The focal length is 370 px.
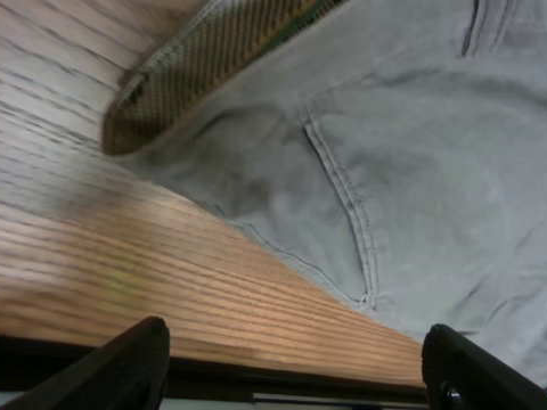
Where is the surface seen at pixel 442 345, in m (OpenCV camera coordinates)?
(0.038, 0.032, 0.080)

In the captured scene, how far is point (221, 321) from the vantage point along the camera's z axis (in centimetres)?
22.4

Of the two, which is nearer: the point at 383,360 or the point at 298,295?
the point at 298,295

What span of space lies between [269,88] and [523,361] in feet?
1.460

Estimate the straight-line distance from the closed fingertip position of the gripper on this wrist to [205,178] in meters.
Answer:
0.079

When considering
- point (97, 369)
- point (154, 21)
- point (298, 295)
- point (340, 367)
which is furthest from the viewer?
point (340, 367)

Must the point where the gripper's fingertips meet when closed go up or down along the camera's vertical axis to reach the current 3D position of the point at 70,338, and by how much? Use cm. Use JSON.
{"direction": "down", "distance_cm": 3.7}

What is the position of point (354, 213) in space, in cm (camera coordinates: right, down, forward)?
(4.2, 0.4, 18.7)

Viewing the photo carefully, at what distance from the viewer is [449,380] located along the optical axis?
0.077 metres

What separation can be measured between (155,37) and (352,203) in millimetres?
113

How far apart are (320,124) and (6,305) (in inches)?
6.44

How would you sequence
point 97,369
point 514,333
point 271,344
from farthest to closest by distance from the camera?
point 514,333 → point 271,344 → point 97,369

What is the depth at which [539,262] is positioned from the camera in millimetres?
269

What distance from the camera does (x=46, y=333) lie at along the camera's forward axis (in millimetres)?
195

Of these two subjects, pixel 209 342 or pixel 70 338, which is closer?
pixel 70 338

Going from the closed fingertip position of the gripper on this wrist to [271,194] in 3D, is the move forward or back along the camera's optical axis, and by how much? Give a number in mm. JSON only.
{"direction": "forward", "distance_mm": 70}

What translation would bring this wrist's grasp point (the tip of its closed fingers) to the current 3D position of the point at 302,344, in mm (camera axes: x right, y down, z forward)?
(16, 67, 172)

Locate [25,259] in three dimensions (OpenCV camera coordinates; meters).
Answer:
(-0.103, 0.022, 0.160)

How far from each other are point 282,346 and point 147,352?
0.635 feet

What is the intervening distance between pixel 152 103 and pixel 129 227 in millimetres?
58

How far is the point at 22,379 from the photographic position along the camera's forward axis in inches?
6.96

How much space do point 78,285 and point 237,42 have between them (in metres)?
0.132

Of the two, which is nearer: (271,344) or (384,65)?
(384,65)

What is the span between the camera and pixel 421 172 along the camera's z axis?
182 millimetres

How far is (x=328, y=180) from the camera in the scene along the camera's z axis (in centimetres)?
16.8

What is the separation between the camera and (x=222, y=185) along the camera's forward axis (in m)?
0.156

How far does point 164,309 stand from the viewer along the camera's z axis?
204 mm
